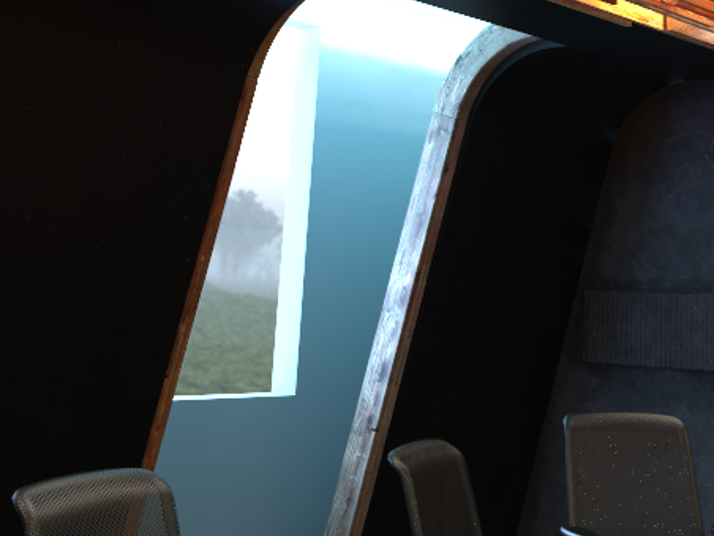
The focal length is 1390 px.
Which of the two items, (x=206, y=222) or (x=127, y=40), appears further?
(x=206, y=222)

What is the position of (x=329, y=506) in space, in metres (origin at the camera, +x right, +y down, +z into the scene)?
(-0.15, 1.40, 8.95)

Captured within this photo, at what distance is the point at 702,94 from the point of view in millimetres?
8628

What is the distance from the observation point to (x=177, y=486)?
804 centimetres

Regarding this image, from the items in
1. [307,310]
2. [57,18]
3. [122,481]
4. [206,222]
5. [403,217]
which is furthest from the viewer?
[403,217]

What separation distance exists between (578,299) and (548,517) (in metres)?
1.36

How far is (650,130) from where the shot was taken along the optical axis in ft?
29.1

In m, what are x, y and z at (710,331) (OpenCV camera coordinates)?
(2.14, 0.39, 8.55)

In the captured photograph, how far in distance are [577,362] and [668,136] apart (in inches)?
62.0

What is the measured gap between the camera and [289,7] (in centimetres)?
642

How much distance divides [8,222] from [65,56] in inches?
28.0

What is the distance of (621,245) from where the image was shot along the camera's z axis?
355 inches

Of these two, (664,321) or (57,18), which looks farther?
(664,321)

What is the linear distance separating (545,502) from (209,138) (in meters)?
3.94

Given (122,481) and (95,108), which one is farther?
(95,108)

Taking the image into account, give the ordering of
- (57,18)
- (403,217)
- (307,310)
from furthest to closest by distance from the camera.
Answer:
(403,217)
(307,310)
(57,18)

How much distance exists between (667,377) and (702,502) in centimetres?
73

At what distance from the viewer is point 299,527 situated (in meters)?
8.76

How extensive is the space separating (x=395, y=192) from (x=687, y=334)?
209 centimetres

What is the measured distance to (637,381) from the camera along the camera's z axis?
29.2 feet

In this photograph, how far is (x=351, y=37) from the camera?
8.93 metres

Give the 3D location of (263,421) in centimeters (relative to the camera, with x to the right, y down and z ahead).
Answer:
(-53, 85, 850)

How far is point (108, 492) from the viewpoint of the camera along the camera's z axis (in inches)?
143
